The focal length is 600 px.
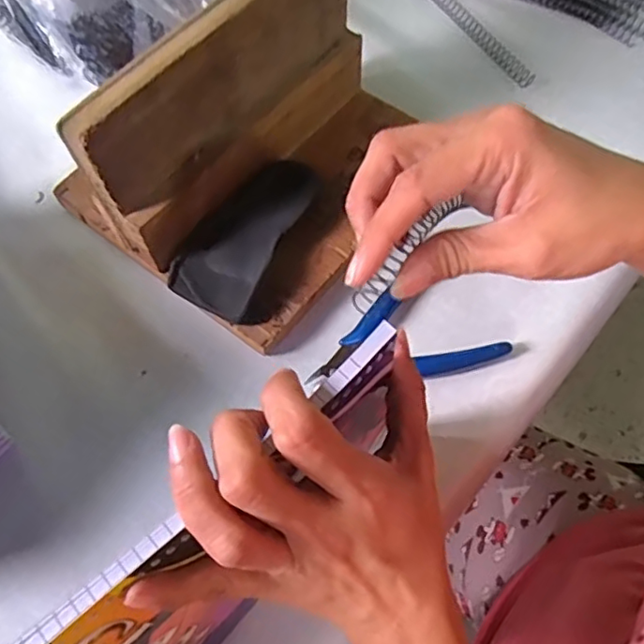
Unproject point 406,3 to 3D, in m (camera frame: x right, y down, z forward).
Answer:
(0.071, -0.271, 0.524)

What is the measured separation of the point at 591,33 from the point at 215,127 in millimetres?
327

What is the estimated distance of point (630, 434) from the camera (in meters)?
1.17

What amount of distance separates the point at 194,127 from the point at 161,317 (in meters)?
0.12

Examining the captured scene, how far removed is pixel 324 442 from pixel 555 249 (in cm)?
11.3

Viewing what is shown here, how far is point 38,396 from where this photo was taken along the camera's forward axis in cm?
36.9

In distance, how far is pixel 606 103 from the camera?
46.6 centimetres

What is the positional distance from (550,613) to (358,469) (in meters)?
0.26

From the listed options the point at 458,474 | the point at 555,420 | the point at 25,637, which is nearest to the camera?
the point at 25,637

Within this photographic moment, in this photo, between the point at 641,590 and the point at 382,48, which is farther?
the point at 382,48

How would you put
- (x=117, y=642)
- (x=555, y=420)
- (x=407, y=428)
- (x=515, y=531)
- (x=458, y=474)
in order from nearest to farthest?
(x=117, y=642) → (x=407, y=428) → (x=458, y=474) → (x=515, y=531) → (x=555, y=420)

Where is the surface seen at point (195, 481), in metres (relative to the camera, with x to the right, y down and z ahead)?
(-0.042, 0.053, 0.197)

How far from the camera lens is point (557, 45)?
488 mm

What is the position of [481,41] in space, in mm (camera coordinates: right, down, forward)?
(128, -225, 495)

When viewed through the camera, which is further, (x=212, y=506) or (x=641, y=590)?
(x=641, y=590)

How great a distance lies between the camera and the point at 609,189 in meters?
0.22

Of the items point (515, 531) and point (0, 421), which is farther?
point (515, 531)

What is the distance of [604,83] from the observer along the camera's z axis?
47.1cm

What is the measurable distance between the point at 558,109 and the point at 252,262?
270mm

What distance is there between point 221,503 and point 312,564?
47 mm

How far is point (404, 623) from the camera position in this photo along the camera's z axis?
0.24 m

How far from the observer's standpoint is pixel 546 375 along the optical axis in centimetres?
37.2

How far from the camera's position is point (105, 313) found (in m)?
0.40
